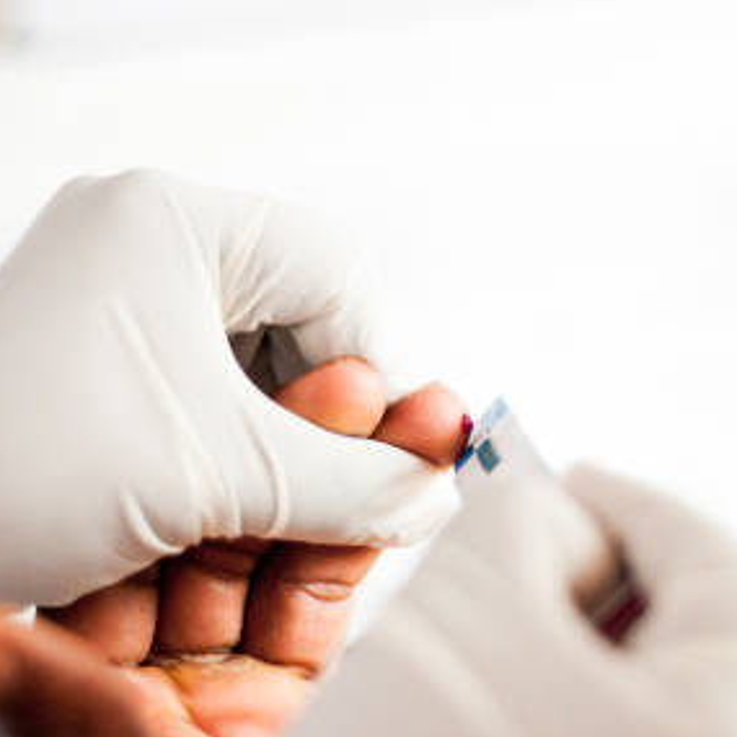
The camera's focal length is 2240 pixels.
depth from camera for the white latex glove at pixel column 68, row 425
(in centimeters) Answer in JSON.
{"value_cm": 56.3}
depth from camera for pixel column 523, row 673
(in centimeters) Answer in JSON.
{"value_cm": 44.2}
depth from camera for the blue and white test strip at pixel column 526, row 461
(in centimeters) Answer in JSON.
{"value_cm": 56.6}
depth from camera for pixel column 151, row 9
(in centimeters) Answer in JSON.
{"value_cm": 75.7}
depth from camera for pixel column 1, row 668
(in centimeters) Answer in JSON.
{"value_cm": 44.6}
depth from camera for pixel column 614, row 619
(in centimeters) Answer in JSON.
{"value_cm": 48.5}
